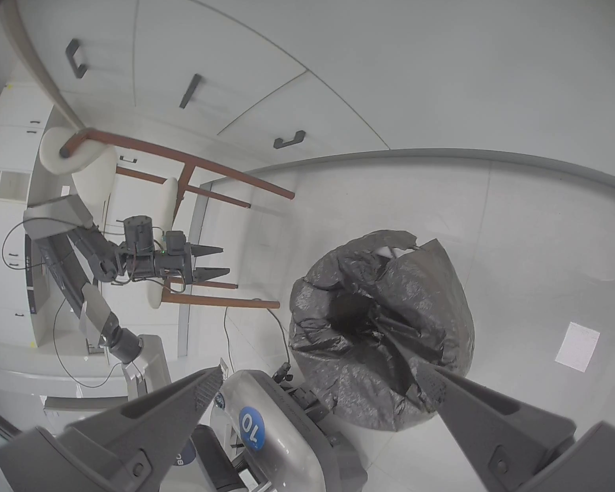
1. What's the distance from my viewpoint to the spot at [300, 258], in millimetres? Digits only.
672
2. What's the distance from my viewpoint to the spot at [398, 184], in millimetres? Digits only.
465
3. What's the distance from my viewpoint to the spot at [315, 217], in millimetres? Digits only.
656
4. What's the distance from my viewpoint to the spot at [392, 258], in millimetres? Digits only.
204
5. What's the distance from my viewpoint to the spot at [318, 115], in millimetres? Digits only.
321
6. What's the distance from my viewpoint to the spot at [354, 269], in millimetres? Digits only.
254
